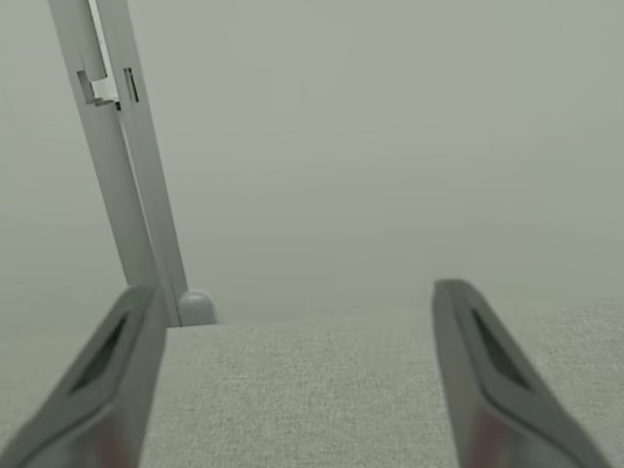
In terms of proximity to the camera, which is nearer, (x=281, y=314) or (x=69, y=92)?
(x=69, y=92)

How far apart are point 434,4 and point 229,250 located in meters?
0.334

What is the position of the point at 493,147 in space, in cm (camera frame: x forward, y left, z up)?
(70.0, -18.6, 8.8)

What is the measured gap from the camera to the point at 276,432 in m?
0.340

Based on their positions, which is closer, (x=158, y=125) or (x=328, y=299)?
(x=158, y=125)

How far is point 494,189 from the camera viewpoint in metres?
0.719

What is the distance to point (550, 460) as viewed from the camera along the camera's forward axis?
0.076m

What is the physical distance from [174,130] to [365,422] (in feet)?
1.471

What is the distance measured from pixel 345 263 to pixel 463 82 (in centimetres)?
23.1

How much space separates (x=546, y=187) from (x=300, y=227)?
262 mm

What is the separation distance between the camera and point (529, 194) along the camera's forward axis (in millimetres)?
720

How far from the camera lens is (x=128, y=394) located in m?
0.086

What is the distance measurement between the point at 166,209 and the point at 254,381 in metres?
0.391

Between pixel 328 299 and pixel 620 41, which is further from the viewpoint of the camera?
pixel 328 299

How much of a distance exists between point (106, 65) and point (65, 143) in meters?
0.102

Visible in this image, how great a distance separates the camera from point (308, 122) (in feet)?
2.273

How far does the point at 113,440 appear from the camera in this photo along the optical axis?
0.081 m

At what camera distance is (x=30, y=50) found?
2.241ft

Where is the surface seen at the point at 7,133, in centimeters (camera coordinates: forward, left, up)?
(71.9, 33.5, 11.0)

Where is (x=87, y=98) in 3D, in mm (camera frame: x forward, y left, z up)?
(702, 239, 144)

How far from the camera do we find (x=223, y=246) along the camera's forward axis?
75.4 cm
